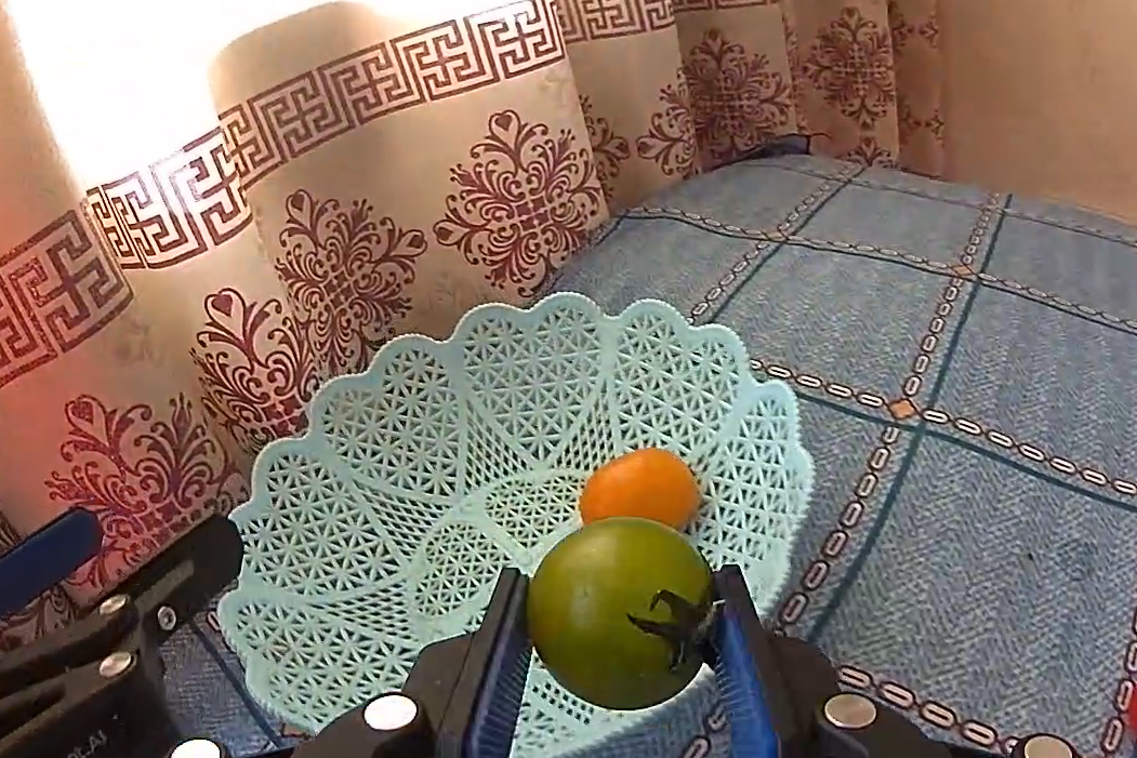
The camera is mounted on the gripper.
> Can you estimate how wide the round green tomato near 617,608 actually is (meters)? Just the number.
0.031
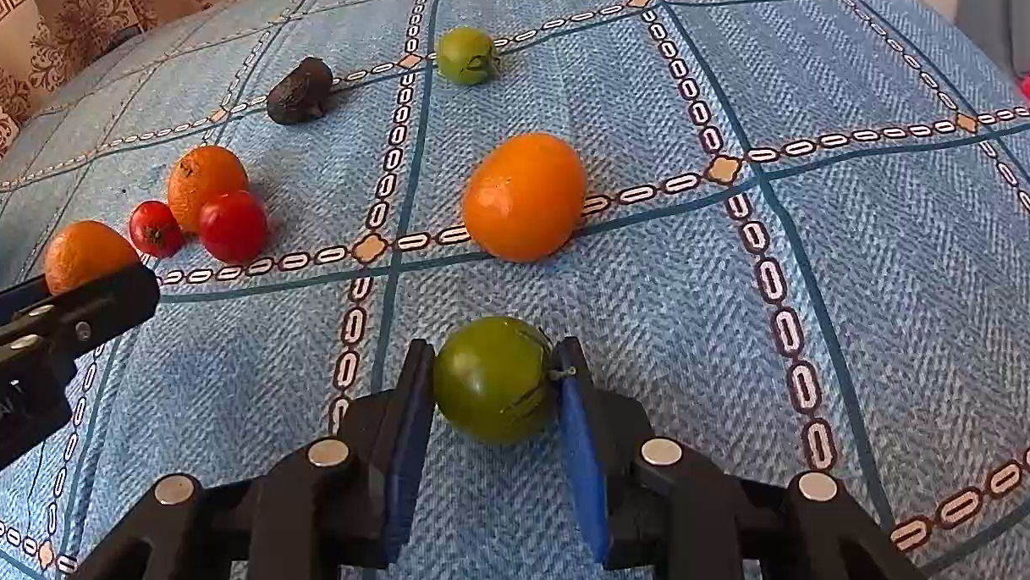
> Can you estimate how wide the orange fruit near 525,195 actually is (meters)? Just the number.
0.039
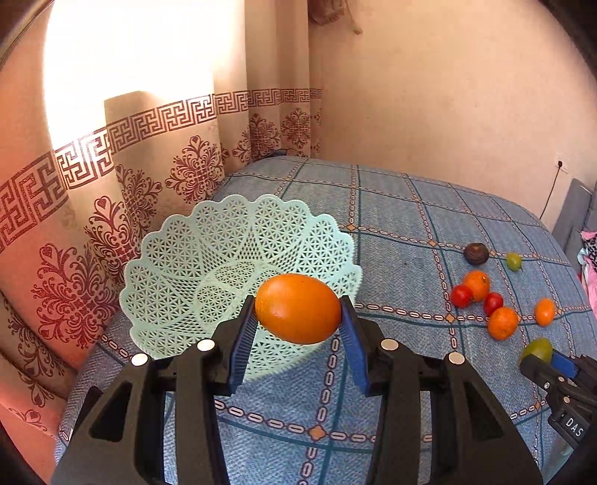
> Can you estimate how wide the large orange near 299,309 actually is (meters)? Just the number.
0.042
